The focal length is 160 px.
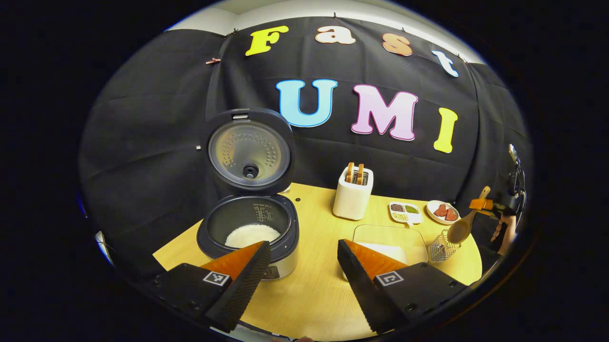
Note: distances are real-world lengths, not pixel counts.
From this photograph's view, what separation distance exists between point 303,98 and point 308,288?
873 millimetres

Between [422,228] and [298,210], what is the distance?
0.50 meters

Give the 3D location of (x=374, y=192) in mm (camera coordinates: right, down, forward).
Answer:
(374, 112, 763)

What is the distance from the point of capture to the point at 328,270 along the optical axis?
31.5 centimetres

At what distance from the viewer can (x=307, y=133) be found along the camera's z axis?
0.76 m

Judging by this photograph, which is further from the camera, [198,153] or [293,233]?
[198,153]

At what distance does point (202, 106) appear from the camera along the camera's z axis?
28.97 inches

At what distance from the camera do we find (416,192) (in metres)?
0.69

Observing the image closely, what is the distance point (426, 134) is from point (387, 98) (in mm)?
290

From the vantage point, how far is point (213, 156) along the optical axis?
0.33m

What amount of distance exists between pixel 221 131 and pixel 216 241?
26.2cm

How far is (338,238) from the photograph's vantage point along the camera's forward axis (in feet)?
1.43

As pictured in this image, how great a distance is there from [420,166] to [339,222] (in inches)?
22.15

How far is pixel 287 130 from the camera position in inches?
11.42

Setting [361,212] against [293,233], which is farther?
[361,212]

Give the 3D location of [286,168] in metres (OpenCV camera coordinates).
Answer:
(-0.048, -0.017, 0.363)

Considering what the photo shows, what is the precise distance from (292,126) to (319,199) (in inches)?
17.52

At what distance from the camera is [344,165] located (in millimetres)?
762

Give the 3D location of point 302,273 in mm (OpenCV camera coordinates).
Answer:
(-9, 282, 306)

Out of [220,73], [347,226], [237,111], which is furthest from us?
[220,73]

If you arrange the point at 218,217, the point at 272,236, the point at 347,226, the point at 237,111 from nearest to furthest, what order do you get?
1. the point at 237,111
2. the point at 218,217
3. the point at 272,236
4. the point at 347,226

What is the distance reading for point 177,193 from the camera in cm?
65.2
